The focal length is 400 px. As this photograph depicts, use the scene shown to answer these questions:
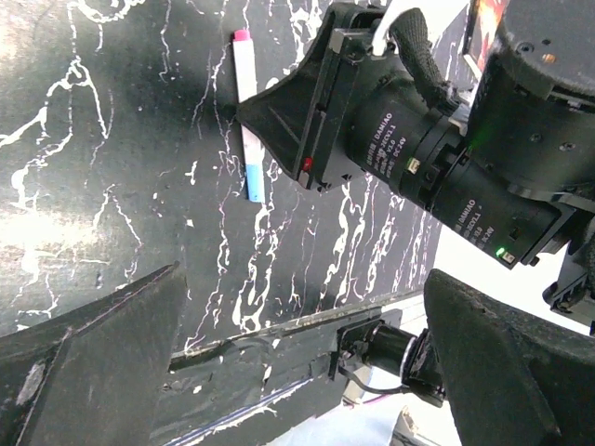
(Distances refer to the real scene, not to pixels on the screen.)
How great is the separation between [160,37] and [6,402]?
219 millimetres

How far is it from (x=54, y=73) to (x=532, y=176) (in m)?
0.215

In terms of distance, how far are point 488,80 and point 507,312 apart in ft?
0.257

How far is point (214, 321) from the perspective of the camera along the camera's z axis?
318mm

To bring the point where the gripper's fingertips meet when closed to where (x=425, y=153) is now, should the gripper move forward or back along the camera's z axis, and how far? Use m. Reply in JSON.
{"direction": "forward", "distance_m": 0.038}

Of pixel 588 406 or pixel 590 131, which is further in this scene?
pixel 590 131

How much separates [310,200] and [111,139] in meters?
0.202

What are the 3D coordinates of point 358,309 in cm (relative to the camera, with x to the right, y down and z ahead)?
(8.1, 11.5, 52.9)

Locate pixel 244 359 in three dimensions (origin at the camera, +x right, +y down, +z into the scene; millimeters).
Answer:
(-47, 122, 361)

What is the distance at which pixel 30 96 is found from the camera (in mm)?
189

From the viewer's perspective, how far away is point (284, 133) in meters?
0.261

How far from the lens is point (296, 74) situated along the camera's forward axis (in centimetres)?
22.6

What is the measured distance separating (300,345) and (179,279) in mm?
306

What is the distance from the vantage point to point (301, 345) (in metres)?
0.434

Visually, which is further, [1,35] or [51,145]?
[51,145]

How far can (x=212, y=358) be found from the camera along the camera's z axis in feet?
1.072

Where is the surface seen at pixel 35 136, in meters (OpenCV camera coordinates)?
(-0.125, -0.042, 0.194)

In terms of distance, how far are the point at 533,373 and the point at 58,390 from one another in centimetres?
9.3

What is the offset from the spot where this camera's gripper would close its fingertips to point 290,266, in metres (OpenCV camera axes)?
(-0.008, 0.021, 0.237)

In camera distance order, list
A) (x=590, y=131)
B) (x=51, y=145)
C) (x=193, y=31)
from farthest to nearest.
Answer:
(x=193, y=31) → (x=51, y=145) → (x=590, y=131)

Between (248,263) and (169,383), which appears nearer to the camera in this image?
(169,383)

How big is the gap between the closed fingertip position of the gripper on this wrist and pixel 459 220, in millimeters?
85

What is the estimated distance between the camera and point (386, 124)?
0.197m

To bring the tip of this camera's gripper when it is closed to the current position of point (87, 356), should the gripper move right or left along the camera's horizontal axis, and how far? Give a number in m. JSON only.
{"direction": "left", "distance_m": 0.048}

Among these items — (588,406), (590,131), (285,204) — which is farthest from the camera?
(285,204)

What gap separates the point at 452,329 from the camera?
0.121 m

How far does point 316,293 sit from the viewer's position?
1.423 ft
